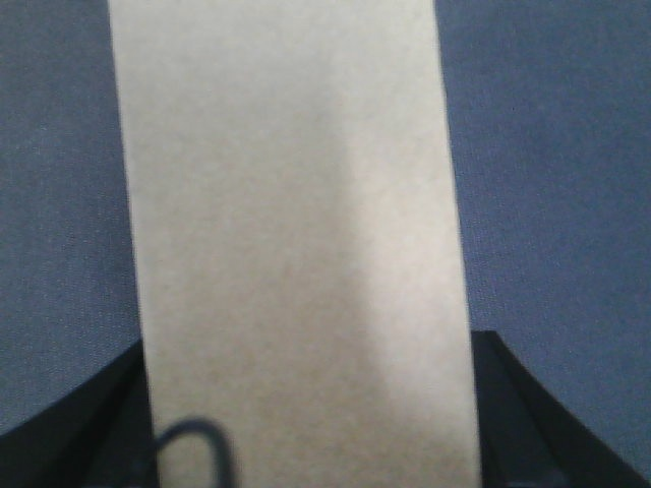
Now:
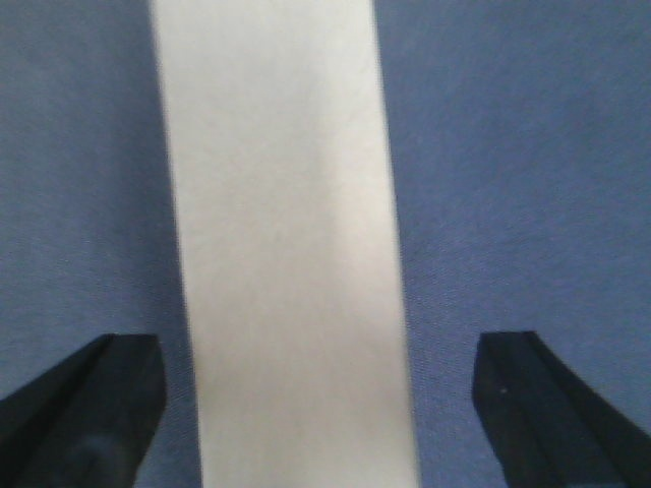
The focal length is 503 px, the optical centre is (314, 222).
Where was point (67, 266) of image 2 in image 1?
[75, 305]
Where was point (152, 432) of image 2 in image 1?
on the gripper
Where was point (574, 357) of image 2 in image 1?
[545, 361]
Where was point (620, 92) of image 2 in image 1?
[567, 119]
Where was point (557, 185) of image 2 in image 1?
[517, 205]
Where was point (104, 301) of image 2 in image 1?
[110, 335]
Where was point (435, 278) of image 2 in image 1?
hidden
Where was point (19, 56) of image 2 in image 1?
[26, 117]
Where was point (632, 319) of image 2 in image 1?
[595, 323]
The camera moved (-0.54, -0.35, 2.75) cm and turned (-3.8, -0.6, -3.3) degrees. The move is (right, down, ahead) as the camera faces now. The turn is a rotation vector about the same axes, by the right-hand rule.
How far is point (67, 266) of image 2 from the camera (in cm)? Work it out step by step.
Match in image 1: (75, 305)
Lens distortion: small
Corrected for the turn = (75, 305) rotated by (3.8, 0.6, 3.3) degrees = (80, 257)
Parallax in x = 80 - 67 = 13 px
Pixels from centre = 80 - 314 = -234 px
Depth = (focal length * move right - pixels from centre * move ahead) / parallax = (503 * (-0.54) - (-234) * 2.75) / 13 = (-271.62 - (-643.5)) / 13 = 371.88 / 13 = 28.6 cm
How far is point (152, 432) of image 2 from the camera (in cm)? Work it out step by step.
Match in image 1: it moves with the camera, so can't triangulate
Estimated depth: about 9.9 cm
